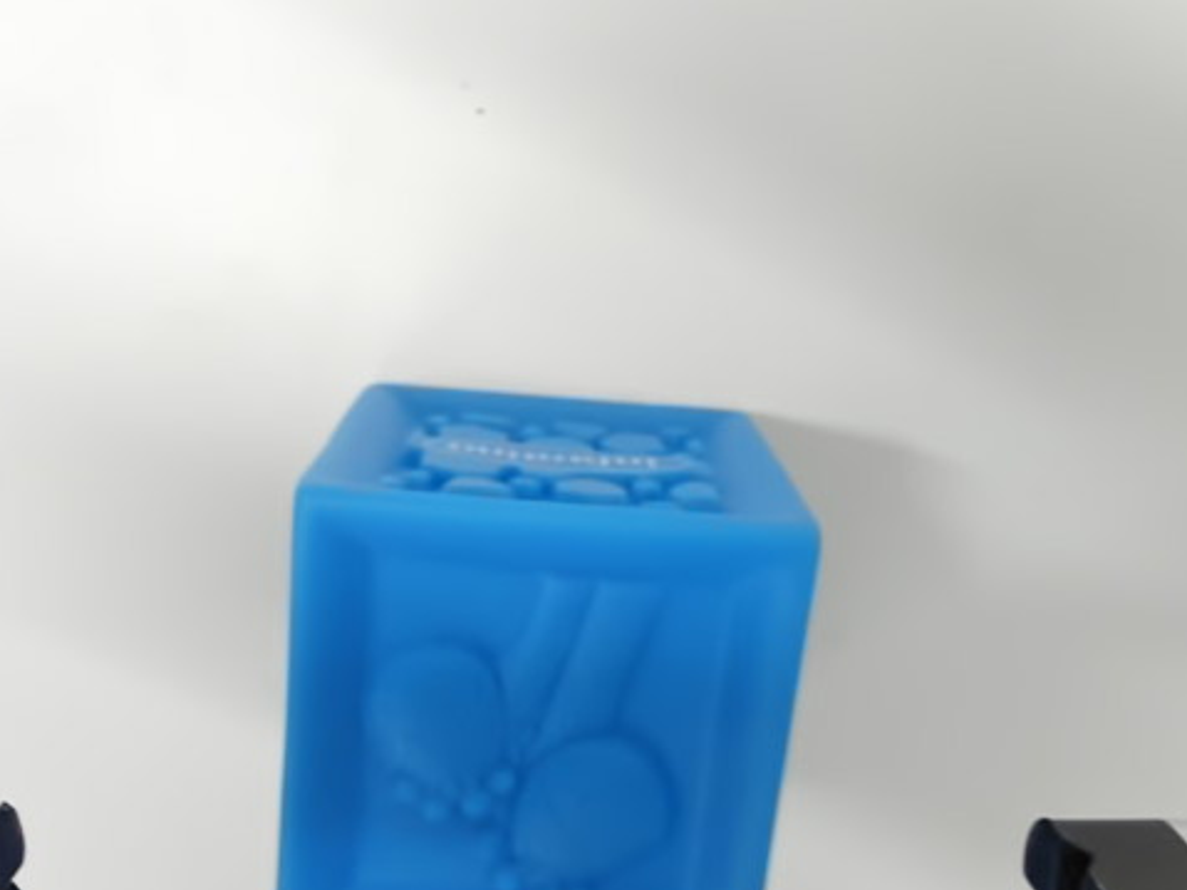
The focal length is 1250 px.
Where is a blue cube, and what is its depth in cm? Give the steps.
Position in the image: (556, 591)
Opposite edges: (291, 663), (792, 703)
Apparent size = sqrt((792 - 291)**2 + (703 - 663)**2) = 503 px
Real size ~ 5.3 cm
Depth = focal length * real size / apparent size = 1250 * 5.3 / 503 = 13.2 cm
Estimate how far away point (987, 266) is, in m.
0.17
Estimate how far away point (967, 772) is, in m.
0.19
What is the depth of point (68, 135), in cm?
16.6
